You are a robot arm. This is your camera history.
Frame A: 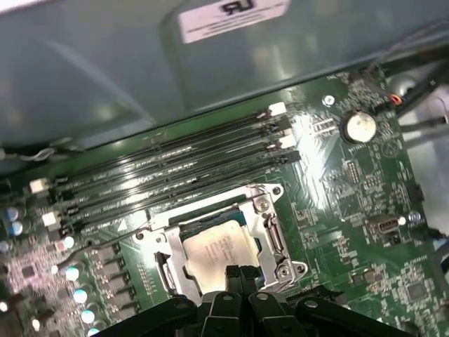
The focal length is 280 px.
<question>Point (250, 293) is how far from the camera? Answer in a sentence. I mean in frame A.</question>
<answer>Point (250, 293) lies at roughly 12.1 centimetres from the camera.</answer>
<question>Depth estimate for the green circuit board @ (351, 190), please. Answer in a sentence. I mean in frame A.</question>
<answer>The green circuit board @ (351, 190) is at a depth of 18.9 centimetres.</answer>
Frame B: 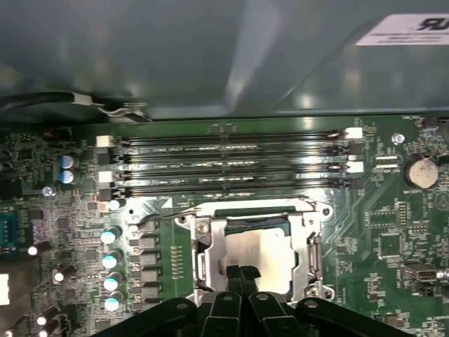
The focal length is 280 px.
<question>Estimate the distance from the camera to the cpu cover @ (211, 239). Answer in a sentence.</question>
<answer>Along the camera's viewing axis, the cpu cover @ (211, 239) is 17.2 centimetres out.</answer>
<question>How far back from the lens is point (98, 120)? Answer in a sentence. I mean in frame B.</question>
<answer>Seen from the camera, point (98, 120) lies at a depth of 17.0 centimetres.</answer>
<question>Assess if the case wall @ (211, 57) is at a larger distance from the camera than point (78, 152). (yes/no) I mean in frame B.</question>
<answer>No.</answer>
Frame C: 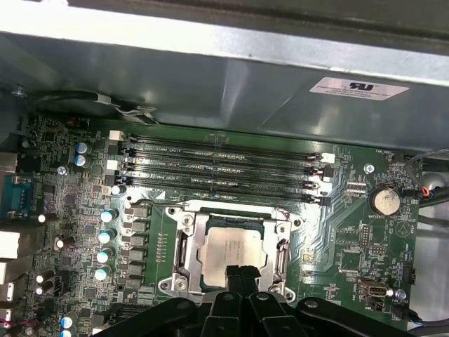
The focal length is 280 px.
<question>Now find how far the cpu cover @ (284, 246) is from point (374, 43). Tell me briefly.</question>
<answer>Straight-line distance, point (374, 43) to the cpu cover @ (284, 246): 16.6 centimetres.</answer>
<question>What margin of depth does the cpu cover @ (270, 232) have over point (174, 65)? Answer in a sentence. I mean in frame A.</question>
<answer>Relative to point (174, 65), the cpu cover @ (270, 232) is further back by 8.8 centimetres.</answer>
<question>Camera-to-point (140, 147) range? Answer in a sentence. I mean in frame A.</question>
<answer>The camera is separated from point (140, 147) by 17.8 centimetres.</answer>
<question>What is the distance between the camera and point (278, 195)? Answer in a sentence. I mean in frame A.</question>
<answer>In camera coordinates, point (278, 195) has a depth of 18.5 centimetres.</answer>
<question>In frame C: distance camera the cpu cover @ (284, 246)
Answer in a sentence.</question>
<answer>The cpu cover @ (284, 246) lies at roughly 20.3 centimetres from the camera.</answer>
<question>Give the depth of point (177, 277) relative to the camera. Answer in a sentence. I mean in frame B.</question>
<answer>From where the picture was taken, point (177, 277) is about 17.8 centimetres away.</answer>
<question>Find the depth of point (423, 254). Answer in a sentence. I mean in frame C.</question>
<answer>Point (423, 254) is at a depth of 23.0 centimetres.</answer>
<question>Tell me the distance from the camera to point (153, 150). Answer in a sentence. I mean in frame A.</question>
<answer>Looking through the camera, point (153, 150) is about 17.8 centimetres away.</answer>
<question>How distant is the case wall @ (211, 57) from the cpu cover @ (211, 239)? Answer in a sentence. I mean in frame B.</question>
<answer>The actual distance between the cpu cover @ (211, 239) and the case wall @ (211, 57) is close to 11.2 centimetres.</answer>
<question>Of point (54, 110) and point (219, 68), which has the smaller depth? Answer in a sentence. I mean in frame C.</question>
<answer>Between point (54, 110) and point (219, 68), the one more in the foreground is point (219, 68).</answer>
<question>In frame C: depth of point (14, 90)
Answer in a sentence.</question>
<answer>Point (14, 90) is at a depth of 14.6 centimetres.</answer>
